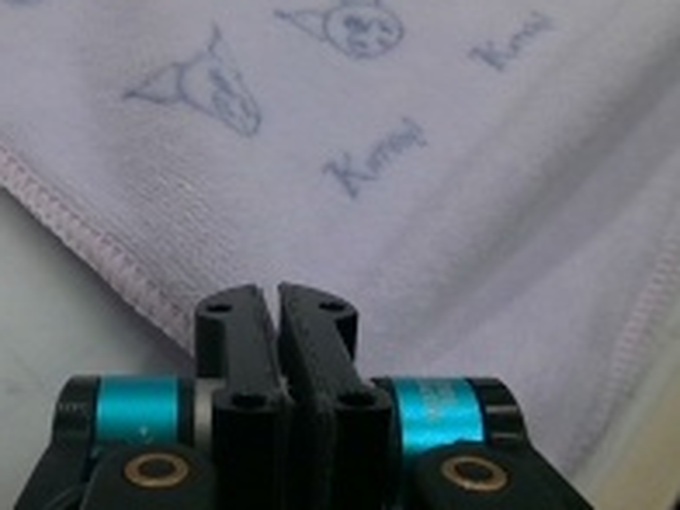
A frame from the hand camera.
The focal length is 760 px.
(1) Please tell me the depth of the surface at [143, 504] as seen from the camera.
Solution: Maybe 6.3 cm.
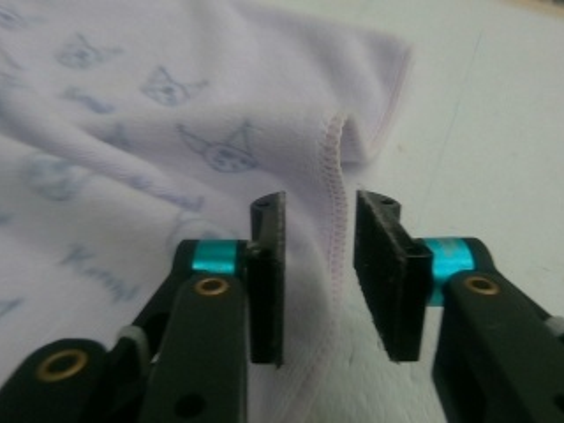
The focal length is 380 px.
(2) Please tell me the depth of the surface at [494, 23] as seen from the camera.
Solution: Maybe 23.7 cm.
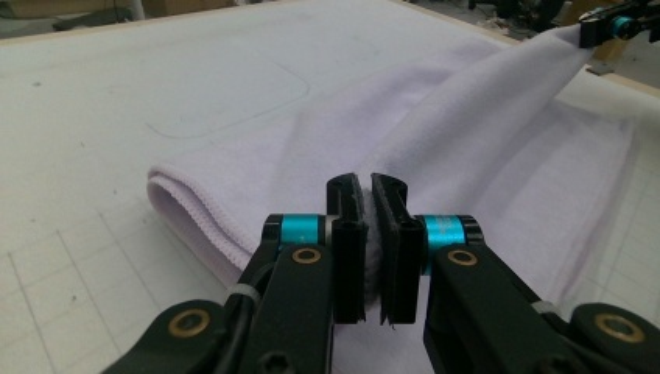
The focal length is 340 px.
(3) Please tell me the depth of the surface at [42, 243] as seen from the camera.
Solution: Maybe 16.6 cm.
